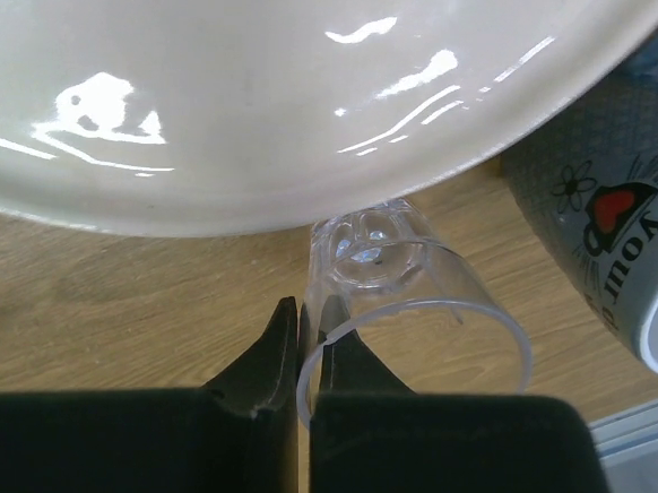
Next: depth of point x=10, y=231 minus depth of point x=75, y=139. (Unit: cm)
Approx. 6.3 cm.
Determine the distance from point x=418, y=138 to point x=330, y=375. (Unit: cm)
Approx. 5.2 cm.
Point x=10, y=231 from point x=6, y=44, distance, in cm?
Approx. 9.4 cm.
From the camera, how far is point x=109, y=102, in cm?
Approx. 8.3 cm.
